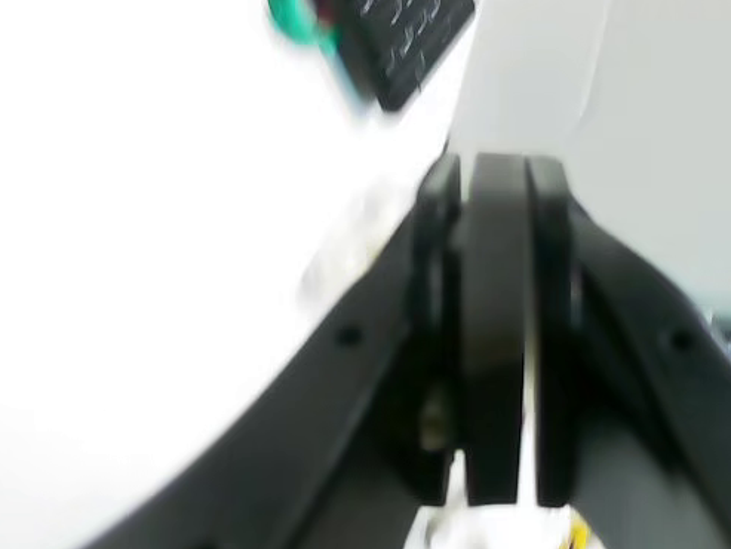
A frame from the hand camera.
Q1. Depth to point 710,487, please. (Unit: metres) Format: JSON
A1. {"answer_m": 0.061}

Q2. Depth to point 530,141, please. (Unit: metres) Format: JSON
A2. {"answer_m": 0.537}

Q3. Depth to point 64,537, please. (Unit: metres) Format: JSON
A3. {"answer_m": 0.370}

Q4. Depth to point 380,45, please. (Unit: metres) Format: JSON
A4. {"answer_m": 0.461}

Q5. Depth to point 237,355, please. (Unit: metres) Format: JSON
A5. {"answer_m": 0.442}

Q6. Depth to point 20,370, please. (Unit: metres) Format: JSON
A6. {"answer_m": 0.344}

